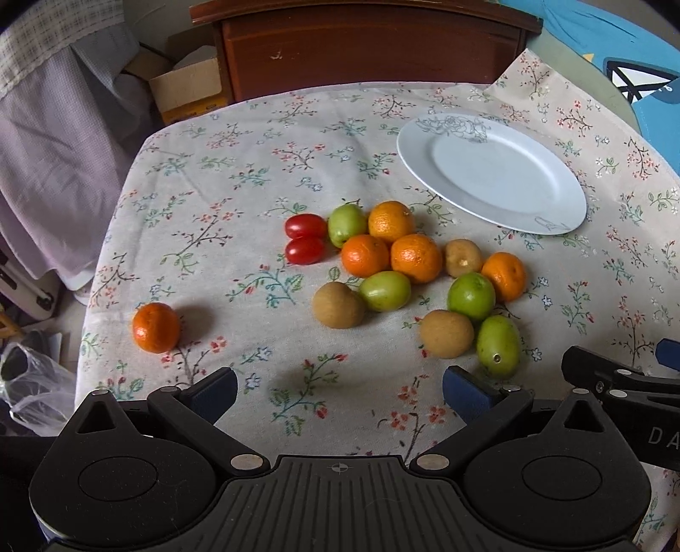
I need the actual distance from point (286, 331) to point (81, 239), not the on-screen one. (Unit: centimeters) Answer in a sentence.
The 3D distance between point (286, 331) and point (81, 239) comes to 50.9 centimeters.
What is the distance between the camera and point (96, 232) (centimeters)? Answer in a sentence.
Point (96, 232) sits 44.3 centimeters from the camera.
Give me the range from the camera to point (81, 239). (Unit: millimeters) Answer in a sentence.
From where the picture was taken, point (81, 239) is about 424 millimeters away.
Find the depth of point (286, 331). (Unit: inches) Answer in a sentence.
The distance between the lens and point (286, 331) is 7.4 inches.
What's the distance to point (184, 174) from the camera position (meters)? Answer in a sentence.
Point (184, 174) appears at a camera distance of 0.287 meters.
